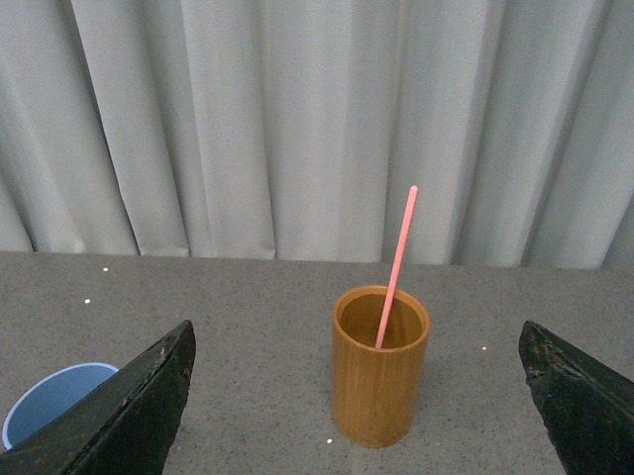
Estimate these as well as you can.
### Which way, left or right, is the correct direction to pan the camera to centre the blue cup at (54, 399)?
left

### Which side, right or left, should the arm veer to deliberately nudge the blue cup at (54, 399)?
left

